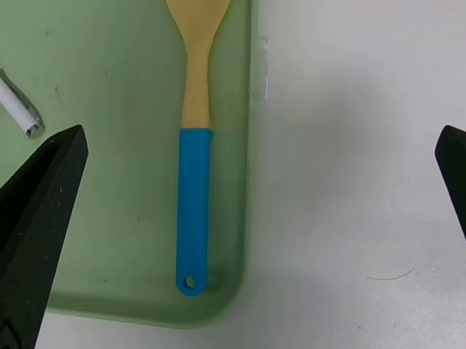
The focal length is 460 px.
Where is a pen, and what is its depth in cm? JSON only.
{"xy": [13, 106], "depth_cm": 24.2}
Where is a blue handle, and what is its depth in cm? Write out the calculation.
Position in the image: (196, 138)
Opposite edges: (189, 295), (196, 129)
Apparent span = sqrt((196 - 189)**2 + (295 - 129)**2) = 166 px
Real span ~ 7.6 cm
Distance from the camera = focal length * real span / apparent span = 460 * 7.6 / 166 = 21.1 cm
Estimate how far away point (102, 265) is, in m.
0.24
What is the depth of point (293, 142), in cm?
22.1
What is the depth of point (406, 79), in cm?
21.1
